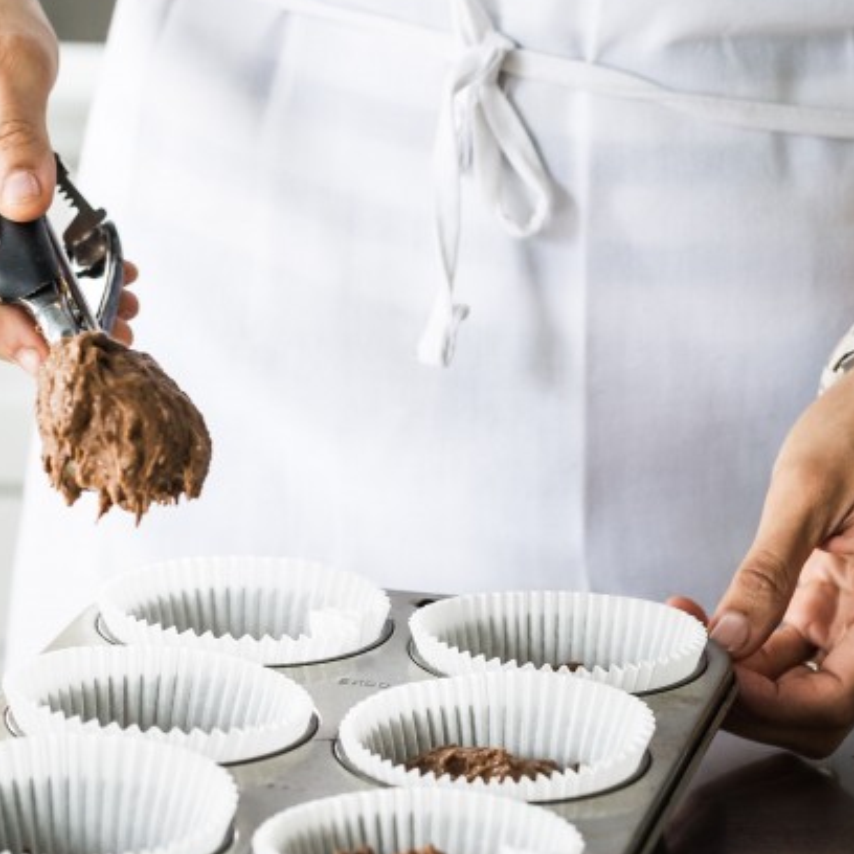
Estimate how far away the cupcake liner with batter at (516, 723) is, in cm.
127.5
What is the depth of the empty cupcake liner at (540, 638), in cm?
135.2
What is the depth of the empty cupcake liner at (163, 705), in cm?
128.6
